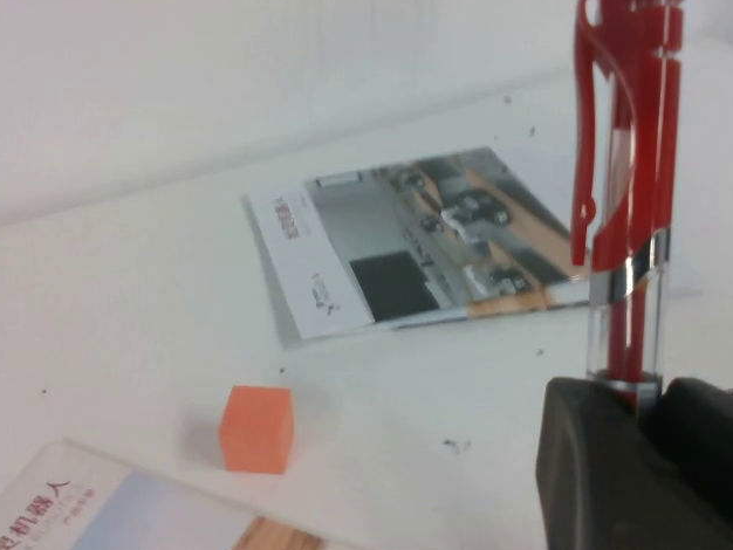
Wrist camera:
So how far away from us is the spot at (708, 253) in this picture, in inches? 24.6 in.
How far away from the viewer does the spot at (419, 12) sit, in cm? 78.9 cm.
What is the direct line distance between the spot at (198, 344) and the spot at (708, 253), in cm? 43.9 cm.
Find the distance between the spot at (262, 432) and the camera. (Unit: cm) 41.3 cm.
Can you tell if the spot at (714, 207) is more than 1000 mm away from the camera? No.
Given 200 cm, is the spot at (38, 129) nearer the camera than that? Yes.
